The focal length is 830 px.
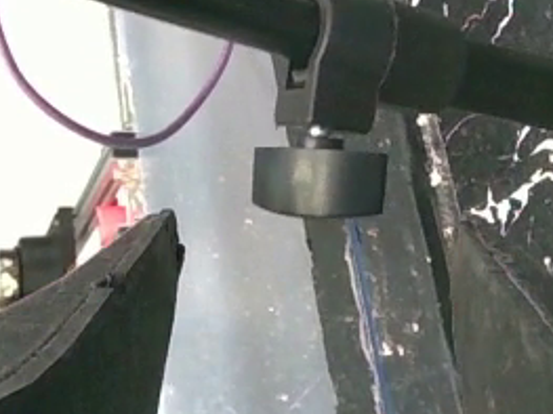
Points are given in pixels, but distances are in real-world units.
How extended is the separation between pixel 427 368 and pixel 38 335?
13.05 inches

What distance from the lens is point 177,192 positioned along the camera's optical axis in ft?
2.521

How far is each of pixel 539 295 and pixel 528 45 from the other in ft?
0.779

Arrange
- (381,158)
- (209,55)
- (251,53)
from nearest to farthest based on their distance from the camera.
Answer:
(381,158) → (251,53) → (209,55)

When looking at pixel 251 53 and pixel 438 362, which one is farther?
pixel 251 53

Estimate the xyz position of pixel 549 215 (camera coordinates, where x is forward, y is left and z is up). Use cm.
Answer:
(31.2, -10.5, -0.3)

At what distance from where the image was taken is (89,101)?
1083mm

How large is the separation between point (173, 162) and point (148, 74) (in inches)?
4.98

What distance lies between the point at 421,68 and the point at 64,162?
3.440 feet

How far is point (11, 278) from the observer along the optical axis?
43.30 inches

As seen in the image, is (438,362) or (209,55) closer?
(438,362)

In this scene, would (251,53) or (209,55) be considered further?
(209,55)

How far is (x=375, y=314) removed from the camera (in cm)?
44.4

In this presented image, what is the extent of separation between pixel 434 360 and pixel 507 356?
11.91 inches

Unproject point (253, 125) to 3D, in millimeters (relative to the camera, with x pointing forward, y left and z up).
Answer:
(592, 16, 59)

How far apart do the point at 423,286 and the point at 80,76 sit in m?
0.791

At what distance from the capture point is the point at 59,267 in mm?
1119

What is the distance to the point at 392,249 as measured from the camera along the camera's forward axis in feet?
1.404

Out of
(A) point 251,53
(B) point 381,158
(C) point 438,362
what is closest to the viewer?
(B) point 381,158

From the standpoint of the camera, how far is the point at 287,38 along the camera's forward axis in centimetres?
15.0

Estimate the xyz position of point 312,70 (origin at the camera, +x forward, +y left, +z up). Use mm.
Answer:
(153, -7, 26)

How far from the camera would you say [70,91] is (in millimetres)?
1099

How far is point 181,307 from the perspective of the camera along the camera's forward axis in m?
0.769
